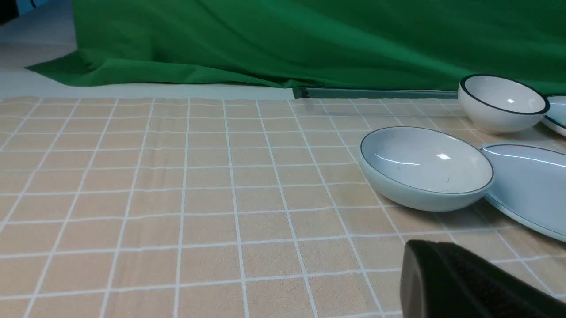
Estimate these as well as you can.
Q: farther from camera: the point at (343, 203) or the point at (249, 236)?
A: The point at (343, 203).
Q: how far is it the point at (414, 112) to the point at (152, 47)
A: 405 mm.
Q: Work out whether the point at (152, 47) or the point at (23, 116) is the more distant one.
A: The point at (152, 47).
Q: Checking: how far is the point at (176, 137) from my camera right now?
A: 500 mm.
